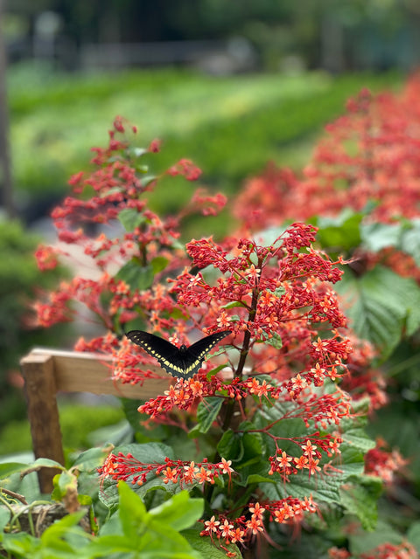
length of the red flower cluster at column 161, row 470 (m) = 0.11
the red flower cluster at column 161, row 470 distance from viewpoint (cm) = 83
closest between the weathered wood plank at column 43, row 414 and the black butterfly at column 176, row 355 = black butterfly
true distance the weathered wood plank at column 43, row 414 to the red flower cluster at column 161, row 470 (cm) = 19
